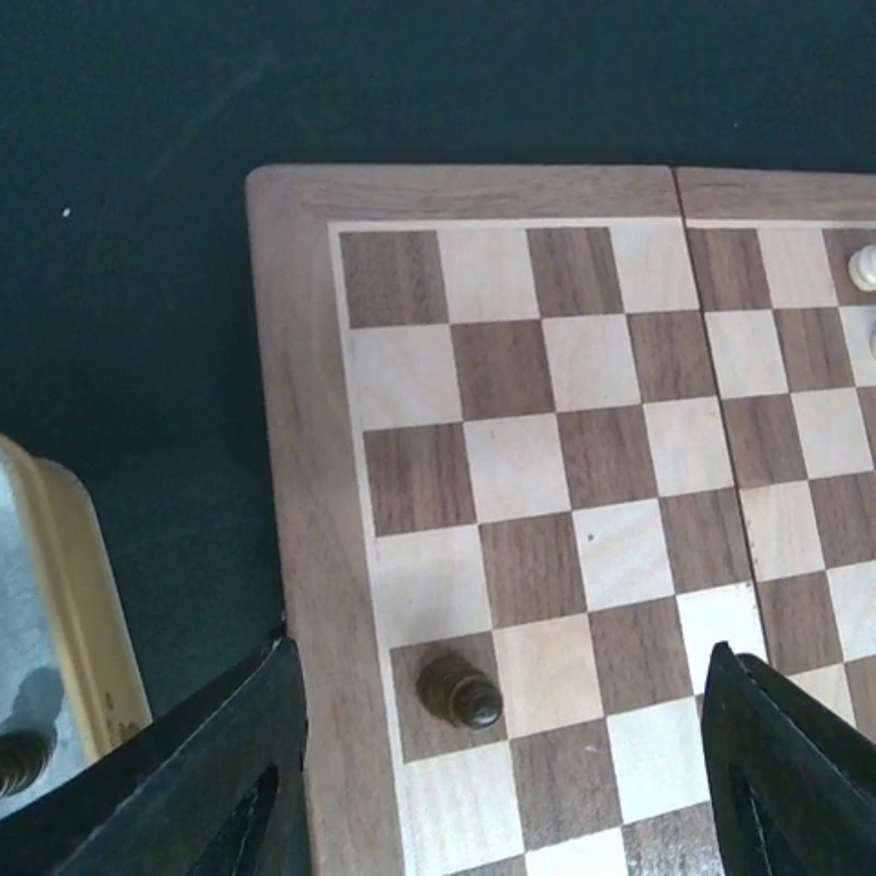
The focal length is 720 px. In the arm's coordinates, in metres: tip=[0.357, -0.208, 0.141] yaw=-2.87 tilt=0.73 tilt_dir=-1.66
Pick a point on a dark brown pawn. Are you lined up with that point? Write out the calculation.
Dark brown pawn: at (457, 692)
Going straight down, the gripper lands at: (392, 648)
Offset right in the picture ≈ 0.010 m
Offset up in the picture ≈ -0.009 m
Picture right, in the arm's axes = (cos(yaw), sin(yaw)) = (cos(-2.87), sin(-2.87)) = (-0.963, -0.268)
Picture up, in the arm's axes = (-sin(yaw), cos(yaw)) = (0.268, -0.963)
Move = offset right × picture right + offset up × picture up = 0.010 × (-0.963, -0.268) + (-0.009) × (0.268, -0.963) = (-0.012, 0.006) m
Goal = tip + move = (0.357, -0.208) + (-0.012, 0.006) = (0.345, -0.202) m
Length of the move = √((-0.012)² + 0.006²) = 0.013 m
Lined up (within 0.02 m)? 0.013 < 0.02, so yes
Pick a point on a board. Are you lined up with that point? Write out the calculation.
Board: at (583, 406)
Going straight down, the gripper lands at: (392, 648)
Offset right in the picture ≈ 0.056 m
Offset up in the picture ≈ 0.073 m
Picture right, in the arm's axes = (cos(yaw), sin(yaw)) = (cos(-2.87), sin(-2.87)) = (-0.963, -0.268)
Picture up, in the arm's axes = (-sin(yaw), cos(yaw)) = (0.268, -0.963)
Move = offset right × picture right + offset up × picture up = 0.056 × (-0.963, -0.268) + 0.073 × (0.268, -0.963) = (-0.034, -0.085) m
Goal = tip + move = (0.357, -0.208) + (-0.034, -0.085) = (0.323, -0.293) m
Length of the move = √((-0.034)² + (-0.085)²) = 0.092 m
Lined up (within 0.02 m)? 0.092 ≥ 0.02, so no
